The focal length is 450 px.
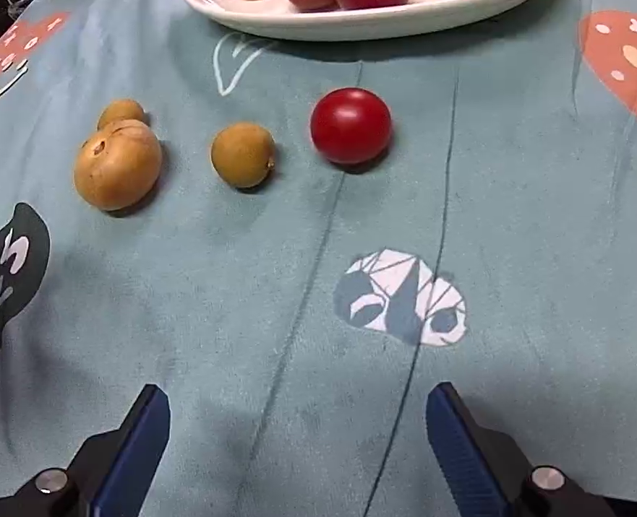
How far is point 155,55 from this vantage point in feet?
0.830

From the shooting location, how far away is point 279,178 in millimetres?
184

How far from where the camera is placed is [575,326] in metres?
0.130

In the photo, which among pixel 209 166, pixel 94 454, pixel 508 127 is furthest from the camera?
pixel 209 166

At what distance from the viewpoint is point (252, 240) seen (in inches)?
6.81

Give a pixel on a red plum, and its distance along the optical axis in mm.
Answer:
(351, 124), 161 mm

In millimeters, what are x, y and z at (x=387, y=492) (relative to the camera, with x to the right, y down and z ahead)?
(22, 70, 120)

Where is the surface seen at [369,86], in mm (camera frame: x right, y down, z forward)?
(23, -79, 192)

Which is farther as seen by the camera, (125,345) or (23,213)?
(23,213)

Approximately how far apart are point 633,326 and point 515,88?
0.373ft

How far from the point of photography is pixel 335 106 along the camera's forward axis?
163mm

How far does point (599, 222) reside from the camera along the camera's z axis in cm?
14.3

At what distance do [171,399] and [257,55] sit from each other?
0.574 feet

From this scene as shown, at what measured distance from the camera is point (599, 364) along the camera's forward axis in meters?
0.122

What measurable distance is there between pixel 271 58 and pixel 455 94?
96mm

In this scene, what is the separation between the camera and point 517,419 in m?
0.121

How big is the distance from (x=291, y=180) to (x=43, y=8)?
1.468ft

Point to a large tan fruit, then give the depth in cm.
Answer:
[116, 165], 17.6 cm

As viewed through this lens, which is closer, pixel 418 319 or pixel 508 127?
pixel 418 319
